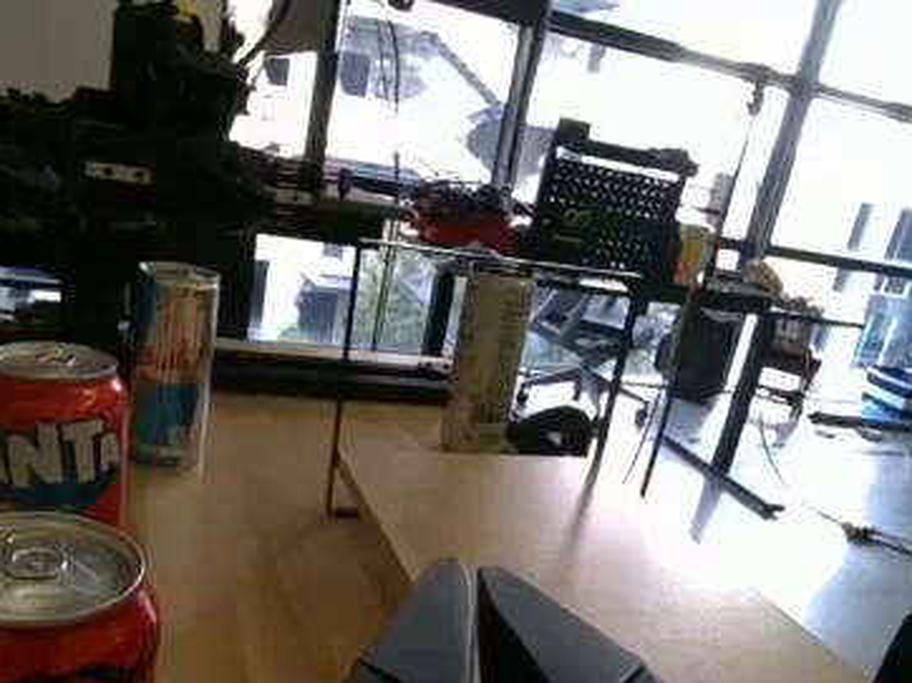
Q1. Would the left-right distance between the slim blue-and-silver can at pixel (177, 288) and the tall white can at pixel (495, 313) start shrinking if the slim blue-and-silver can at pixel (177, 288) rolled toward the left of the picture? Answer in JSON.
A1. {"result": "no"}

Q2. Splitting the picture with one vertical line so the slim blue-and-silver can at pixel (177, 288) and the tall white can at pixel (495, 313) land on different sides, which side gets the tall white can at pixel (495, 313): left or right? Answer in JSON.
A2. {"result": "right"}

